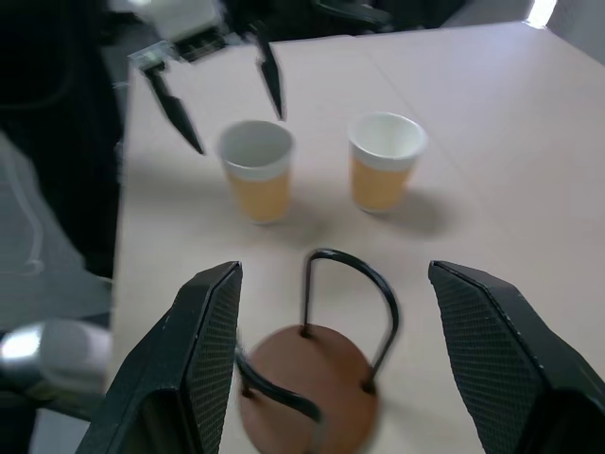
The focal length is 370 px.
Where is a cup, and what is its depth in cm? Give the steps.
Position in the image: (388, 141)
Edges: (355, 202), (399, 115)
Size in the image = √((399 − 355)² + (202 − 115)²) = 97 px
True size ≈ 9.8 cm
Depth = focal length × true size ÷ size in the image = 370 × 9.8 ÷ 97 = 37.4 cm
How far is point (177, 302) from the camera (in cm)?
7.6
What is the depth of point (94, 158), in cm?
85.0
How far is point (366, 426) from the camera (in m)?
0.26
